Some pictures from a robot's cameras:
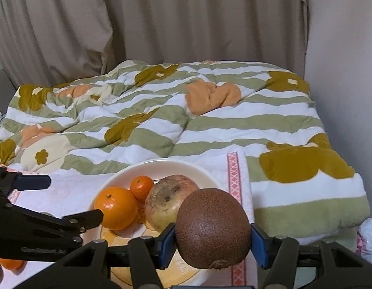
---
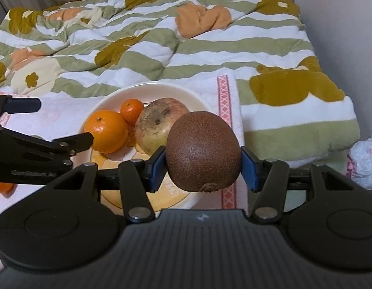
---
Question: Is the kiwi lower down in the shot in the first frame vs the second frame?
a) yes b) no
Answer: a)

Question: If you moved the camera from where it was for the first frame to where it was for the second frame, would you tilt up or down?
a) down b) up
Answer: a)

